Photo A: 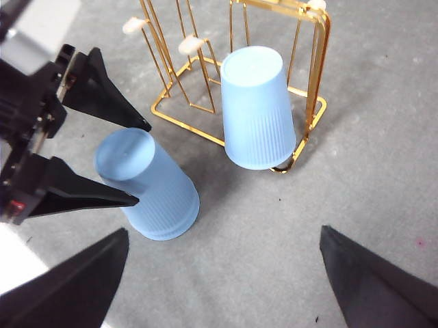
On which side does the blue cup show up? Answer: left
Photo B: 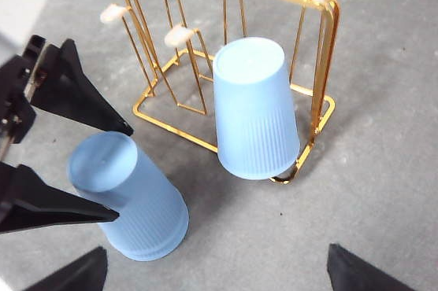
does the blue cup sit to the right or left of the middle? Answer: left
